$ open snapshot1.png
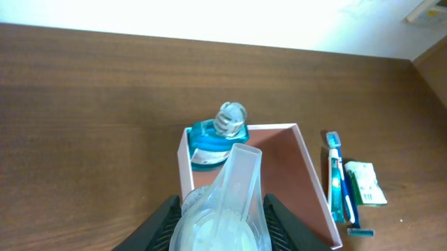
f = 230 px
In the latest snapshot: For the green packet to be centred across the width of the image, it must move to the left.
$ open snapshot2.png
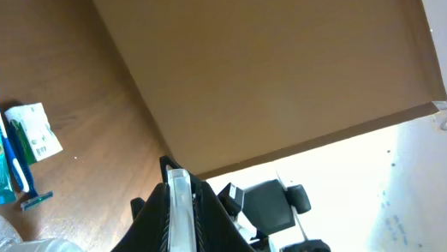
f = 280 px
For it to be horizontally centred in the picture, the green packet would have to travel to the right.
